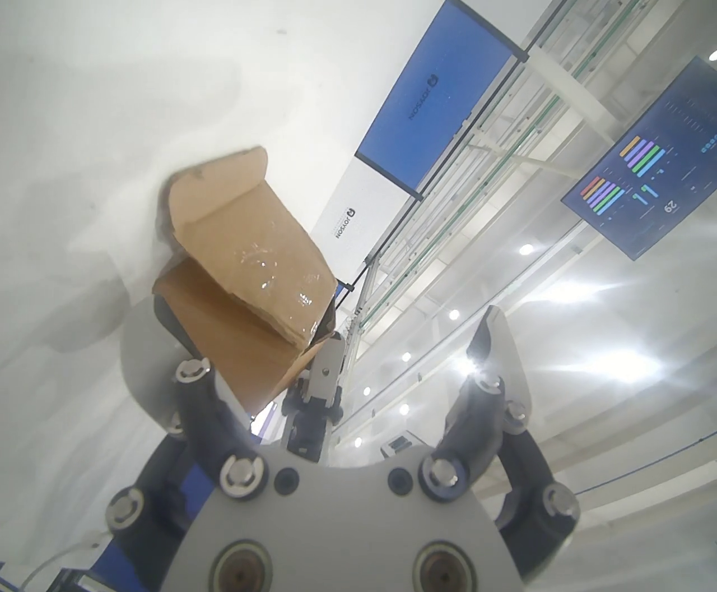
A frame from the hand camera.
In this picture, how far from the camera is the surface at (331, 98)? Report lengths in meters. Return JSON.
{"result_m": 0.20}

Looking at this photo, what's the depth of the surface at (604, 223)? Report lengths in meters. Return JSON.
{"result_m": 2.36}

Find the distance between the surface at (171, 100) and the camera. Report lengths in meters. Return JSON.
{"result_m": 0.08}

Is the separation between the surface at (414, 347) and the camera under 10 meters? Return JSON.
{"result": true}

